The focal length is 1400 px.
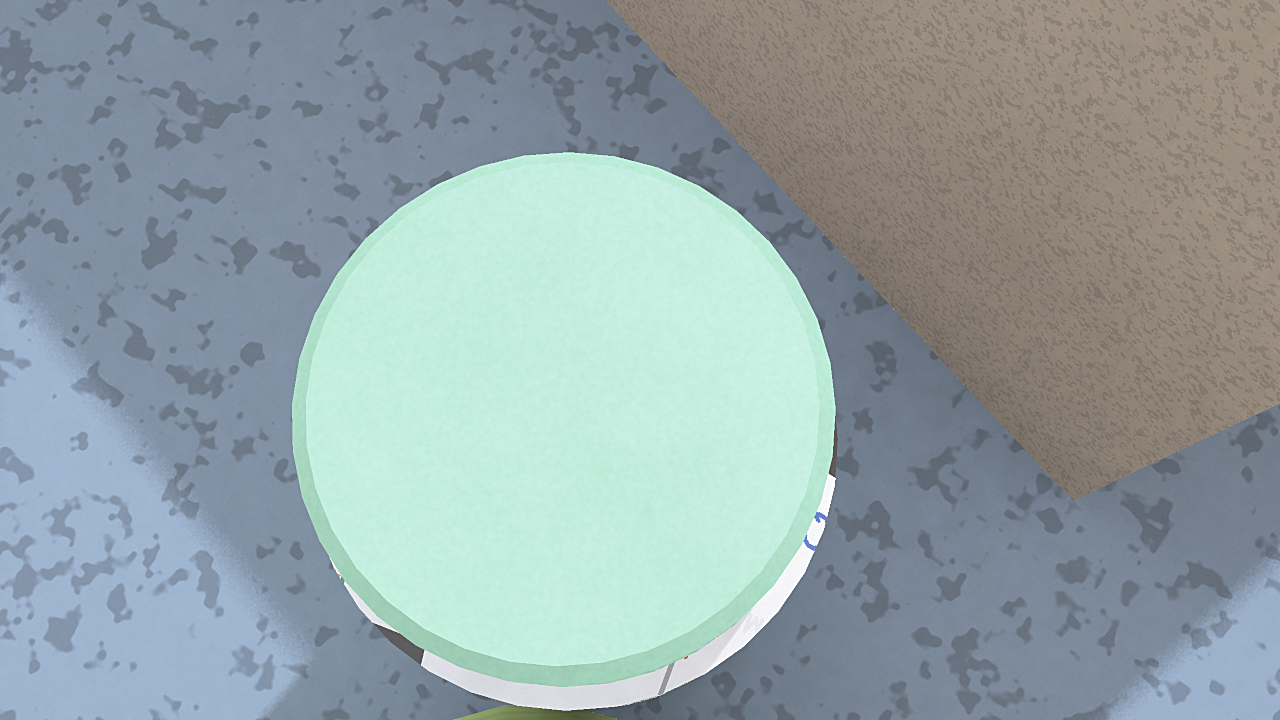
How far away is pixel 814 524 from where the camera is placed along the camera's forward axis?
16.9 centimetres

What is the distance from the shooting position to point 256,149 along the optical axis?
1.053 ft

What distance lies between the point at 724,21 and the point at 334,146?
0.10 meters

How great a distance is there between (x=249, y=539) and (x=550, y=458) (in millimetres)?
168

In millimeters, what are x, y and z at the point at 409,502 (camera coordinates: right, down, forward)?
(-25, 15, 151)

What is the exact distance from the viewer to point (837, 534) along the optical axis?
11.78 inches

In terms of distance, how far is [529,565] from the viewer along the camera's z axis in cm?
14.9

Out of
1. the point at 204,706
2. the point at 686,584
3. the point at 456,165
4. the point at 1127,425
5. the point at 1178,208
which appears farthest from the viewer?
the point at 456,165

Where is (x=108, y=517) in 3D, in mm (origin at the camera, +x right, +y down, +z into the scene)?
(-114, 34, 301)

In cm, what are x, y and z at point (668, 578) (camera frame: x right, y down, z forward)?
(0.3, 2.3, 14.9)

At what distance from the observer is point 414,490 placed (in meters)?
0.15

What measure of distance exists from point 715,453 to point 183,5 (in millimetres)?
232

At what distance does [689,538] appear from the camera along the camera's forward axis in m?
0.15

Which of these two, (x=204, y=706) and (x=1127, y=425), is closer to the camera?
(x=1127, y=425)

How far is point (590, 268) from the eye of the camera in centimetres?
15.7

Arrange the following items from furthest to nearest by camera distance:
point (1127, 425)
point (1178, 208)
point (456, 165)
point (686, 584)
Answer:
point (456, 165)
point (1127, 425)
point (1178, 208)
point (686, 584)

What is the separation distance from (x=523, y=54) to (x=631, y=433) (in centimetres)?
19.3

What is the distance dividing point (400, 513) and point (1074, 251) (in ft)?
0.41

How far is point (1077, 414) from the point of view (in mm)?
266

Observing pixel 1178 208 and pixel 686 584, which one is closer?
pixel 686 584

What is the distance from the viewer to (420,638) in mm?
148

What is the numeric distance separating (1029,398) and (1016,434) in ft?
0.07
